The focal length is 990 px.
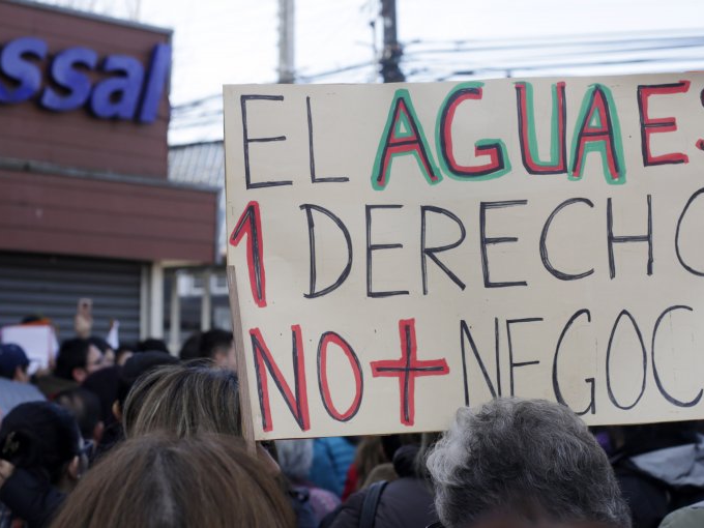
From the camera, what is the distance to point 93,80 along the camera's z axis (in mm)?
10836

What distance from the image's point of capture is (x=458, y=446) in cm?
190

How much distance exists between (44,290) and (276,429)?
336 inches

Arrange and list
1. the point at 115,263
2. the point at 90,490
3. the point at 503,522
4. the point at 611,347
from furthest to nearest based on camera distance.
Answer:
1. the point at 115,263
2. the point at 611,347
3. the point at 503,522
4. the point at 90,490

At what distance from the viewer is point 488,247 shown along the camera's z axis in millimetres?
2571

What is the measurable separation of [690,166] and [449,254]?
697mm

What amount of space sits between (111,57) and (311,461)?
7.30m

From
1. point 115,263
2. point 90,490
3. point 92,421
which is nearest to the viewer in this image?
point 90,490

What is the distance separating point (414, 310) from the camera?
252 centimetres

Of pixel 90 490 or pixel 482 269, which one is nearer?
pixel 90 490

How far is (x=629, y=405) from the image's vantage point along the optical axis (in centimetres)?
253

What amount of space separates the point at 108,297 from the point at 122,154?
63.3 inches

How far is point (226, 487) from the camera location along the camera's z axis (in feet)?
4.99

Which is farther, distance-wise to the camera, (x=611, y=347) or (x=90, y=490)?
(x=611, y=347)

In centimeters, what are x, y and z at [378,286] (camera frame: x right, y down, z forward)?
(7, 6, 252)

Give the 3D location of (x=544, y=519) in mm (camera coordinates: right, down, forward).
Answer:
(344, 458, 1772)

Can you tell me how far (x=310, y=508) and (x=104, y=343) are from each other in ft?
11.8

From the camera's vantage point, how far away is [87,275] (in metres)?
10.7

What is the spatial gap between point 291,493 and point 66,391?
1.45 m

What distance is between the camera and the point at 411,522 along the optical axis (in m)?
2.97

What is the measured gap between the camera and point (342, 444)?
19.1ft

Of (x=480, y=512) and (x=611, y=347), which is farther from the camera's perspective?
(x=611, y=347)

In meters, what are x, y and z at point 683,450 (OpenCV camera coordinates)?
(1.20, 0.67, 3.57)
